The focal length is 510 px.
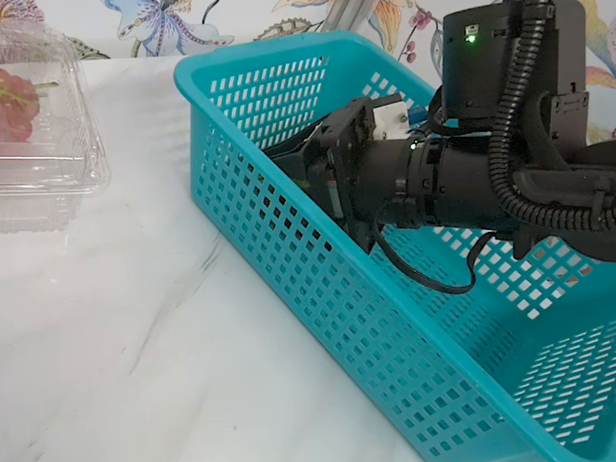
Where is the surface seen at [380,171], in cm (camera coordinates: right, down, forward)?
(4.2, -3.5, 34.3)

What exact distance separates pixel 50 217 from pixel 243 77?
0.192m

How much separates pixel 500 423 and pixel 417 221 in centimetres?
11.5

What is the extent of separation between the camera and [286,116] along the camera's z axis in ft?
1.665

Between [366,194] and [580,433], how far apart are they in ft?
0.577

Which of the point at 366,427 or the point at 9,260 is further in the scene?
the point at 366,427

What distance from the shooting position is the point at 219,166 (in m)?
0.370

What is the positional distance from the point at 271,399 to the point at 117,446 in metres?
0.108

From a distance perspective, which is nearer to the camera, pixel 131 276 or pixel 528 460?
pixel 528 460

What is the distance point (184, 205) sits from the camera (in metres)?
0.423

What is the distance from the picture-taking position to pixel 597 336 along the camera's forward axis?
0.446 metres

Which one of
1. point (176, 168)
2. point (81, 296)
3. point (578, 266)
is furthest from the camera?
point (578, 266)

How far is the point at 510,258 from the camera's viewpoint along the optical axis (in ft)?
1.658

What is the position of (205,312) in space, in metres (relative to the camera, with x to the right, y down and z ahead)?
(-0.076, 0.055, 0.361)

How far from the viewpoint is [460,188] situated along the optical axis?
31.2 centimetres

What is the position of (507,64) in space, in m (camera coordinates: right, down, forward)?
(0.096, -0.079, 0.285)

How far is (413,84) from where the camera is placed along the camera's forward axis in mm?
514

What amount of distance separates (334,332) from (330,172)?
0.105 m

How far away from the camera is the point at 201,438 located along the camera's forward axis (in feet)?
0.984

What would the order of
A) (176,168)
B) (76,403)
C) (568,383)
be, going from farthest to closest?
(176,168)
(568,383)
(76,403)

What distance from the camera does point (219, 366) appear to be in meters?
0.338

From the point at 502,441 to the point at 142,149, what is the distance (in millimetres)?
341

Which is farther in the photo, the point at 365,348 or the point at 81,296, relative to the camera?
the point at 365,348
